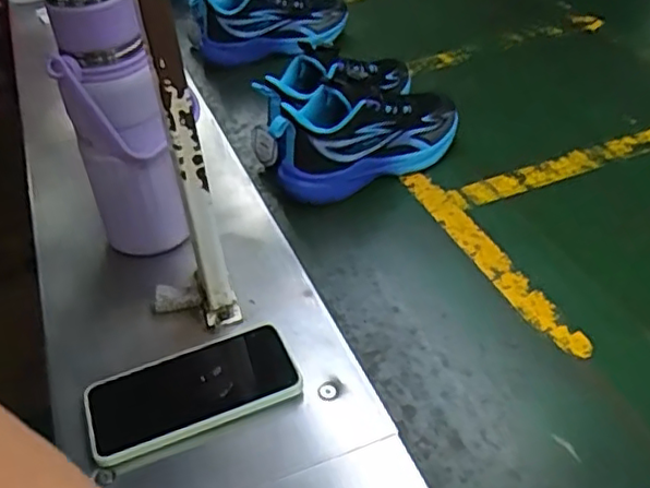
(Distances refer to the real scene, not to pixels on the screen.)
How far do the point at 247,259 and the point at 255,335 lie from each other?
0.10 meters

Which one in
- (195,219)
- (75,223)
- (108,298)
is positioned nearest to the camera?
(195,219)

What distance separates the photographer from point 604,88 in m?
1.11

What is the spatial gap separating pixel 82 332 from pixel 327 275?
237 millimetres

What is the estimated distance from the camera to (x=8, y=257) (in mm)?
1100

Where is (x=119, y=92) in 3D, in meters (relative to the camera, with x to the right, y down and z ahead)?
(-0.171, -0.126, 0.564)

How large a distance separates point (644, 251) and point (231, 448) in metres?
0.42

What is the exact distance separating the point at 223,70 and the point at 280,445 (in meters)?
0.68

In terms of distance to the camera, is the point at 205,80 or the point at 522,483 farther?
the point at 205,80

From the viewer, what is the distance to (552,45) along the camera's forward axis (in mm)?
1043

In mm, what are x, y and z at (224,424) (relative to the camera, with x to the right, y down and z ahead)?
(-76, 135, 516)

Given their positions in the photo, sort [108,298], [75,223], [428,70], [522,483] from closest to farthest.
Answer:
[522,483], [108,298], [75,223], [428,70]

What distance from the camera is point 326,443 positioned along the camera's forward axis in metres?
0.50

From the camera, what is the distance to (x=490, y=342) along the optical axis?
0.58m

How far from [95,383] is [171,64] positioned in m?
0.26

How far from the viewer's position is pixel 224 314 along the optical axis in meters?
0.60

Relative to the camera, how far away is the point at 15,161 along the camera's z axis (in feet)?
4.13

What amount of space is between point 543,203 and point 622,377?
23.9 centimetres

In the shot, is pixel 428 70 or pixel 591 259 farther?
pixel 428 70

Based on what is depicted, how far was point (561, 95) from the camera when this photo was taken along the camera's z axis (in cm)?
110.0

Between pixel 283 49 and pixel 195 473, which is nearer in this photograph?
pixel 195 473

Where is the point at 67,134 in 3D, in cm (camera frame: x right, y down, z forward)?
(-31.8, -13.4, 83.3)

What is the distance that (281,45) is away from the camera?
3.357ft
